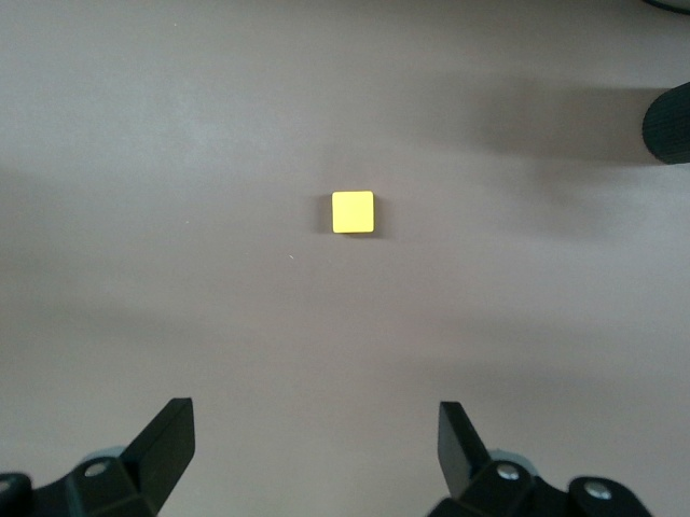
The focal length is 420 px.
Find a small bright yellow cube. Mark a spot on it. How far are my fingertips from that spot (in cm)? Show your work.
Where the fingertips would meet: at (320, 411), depth ≈ 16.4 cm
Small bright yellow cube: at (353, 207), depth ≈ 51.0 cm
Forward = object depth − fingertip depth = 51.0 − 16.4 = 34.6 cm
Right of the fingertips ≈ 1.7 cm
Down from the fingertips ≈ -12.4 cm
Straight-line distance = √(forward² + right² + down²) = √(34.6² + 1.7² + (-12.4)²) = 36.8 cm
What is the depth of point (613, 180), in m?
0.54
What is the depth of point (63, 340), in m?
0.60
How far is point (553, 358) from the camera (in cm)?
57.7
